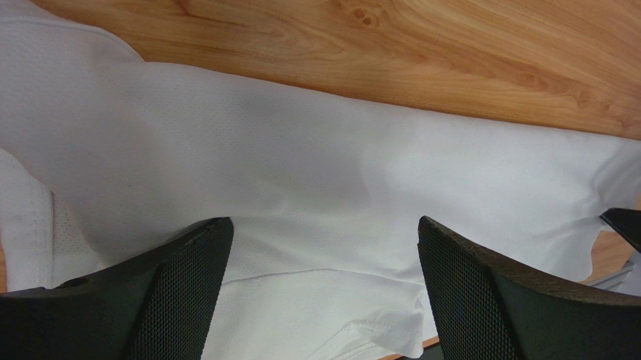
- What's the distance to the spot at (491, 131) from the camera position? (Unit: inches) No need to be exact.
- 9 in
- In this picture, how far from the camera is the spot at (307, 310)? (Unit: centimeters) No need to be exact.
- 21 cm
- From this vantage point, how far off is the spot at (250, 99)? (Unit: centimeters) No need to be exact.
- 13 cm
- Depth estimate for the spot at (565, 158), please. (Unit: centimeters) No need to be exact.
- 28 cm
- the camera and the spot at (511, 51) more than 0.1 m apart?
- yes
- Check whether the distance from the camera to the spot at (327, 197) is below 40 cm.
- yes
